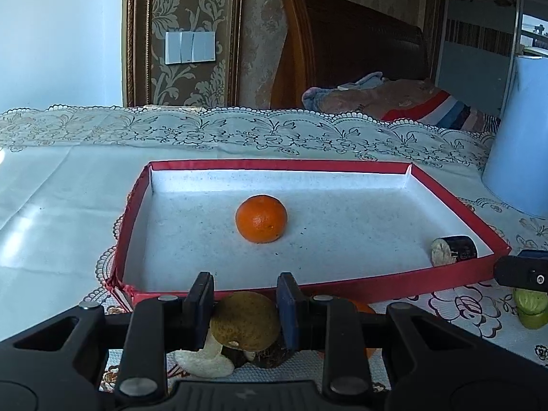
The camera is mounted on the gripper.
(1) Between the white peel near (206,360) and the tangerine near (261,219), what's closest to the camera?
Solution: white peel
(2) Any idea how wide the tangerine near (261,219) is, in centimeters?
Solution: 4.4
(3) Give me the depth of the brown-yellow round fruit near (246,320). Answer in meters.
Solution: 0.134
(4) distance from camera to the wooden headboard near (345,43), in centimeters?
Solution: 143.9
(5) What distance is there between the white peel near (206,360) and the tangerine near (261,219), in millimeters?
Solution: 141
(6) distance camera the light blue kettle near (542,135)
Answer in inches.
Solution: 14.4
